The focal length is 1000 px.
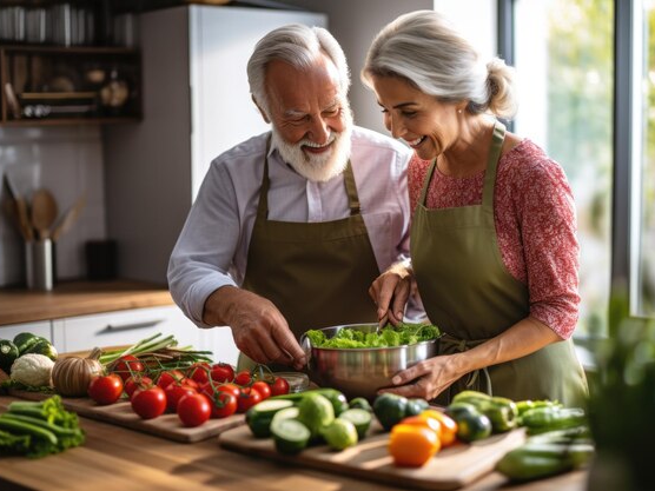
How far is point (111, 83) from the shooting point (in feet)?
15.2

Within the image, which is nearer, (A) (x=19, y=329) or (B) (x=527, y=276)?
(B) (x=527, y=276)

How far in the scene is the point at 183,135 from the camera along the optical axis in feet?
14.3

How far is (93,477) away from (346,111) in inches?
50.9

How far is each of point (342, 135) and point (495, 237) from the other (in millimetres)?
547

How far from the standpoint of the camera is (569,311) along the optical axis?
7.76 ft

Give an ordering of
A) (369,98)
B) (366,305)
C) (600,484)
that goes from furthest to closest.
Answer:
(369,98) > (366,305) > (600,484)

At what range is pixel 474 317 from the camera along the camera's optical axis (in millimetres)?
2543

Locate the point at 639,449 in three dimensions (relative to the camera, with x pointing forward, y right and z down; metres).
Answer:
(1.20, 0.37, 0.24)

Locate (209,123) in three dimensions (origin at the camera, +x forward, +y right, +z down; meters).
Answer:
(4.35, -0.52, -0.53)

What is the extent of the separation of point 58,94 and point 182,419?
270 centimetres

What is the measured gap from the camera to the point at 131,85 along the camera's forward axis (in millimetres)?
4670

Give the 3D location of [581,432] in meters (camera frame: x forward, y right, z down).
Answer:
(1.65, 0.42, 0.31)

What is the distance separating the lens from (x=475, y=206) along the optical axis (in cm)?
251

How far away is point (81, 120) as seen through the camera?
4.53 m

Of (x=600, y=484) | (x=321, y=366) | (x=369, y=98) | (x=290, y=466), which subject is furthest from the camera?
(x=369, y=98)

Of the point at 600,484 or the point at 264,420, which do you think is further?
the point at 264,420

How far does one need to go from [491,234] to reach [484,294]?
0.15 metres

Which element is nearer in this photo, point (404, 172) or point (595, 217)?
point (404, 172)

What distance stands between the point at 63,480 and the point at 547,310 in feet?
3.83

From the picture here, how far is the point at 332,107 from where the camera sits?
106 inches

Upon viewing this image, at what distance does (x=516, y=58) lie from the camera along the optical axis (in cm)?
453

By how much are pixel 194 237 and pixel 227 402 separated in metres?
0.76
